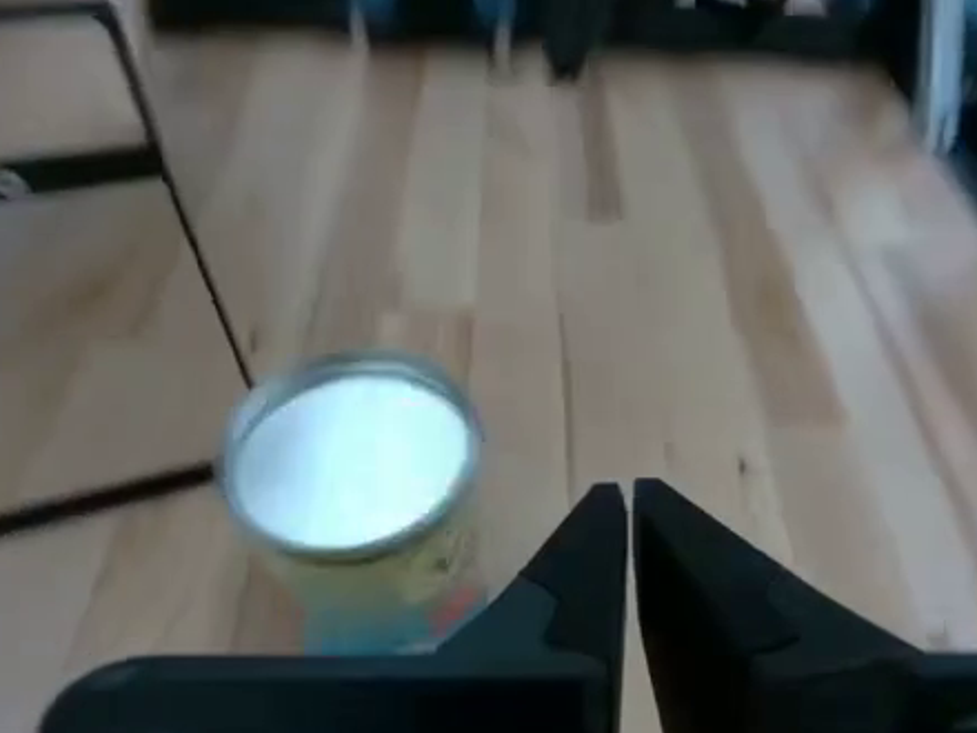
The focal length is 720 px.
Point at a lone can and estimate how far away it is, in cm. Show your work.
Position in the image: (349, 456)
Endpoints: (228, 509), (470, 499)
Span in pixels = sqrt((470 - 228)^2 + (509 - 499)^2) = 242 px
Actual span ≈ 6.2 cm
Distance = focal length * actual span / span in pixels = 720 * 6.2 / 242 = 18.4 cm
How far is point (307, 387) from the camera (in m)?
0.207
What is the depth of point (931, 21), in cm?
51.7
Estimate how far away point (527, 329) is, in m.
0.356
